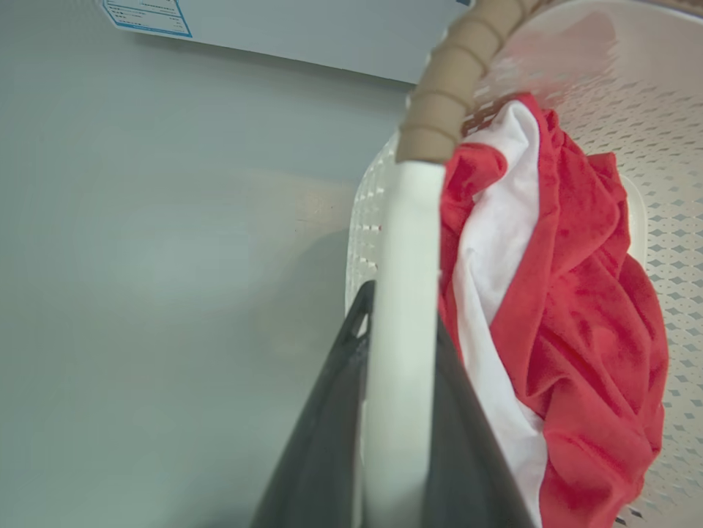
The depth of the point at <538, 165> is 5.6 inches.
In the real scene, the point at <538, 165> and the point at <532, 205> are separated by 0.7 inches, point to point.
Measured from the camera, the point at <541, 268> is 5.3 inches away.
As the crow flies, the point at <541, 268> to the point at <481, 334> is 1.5 inches.
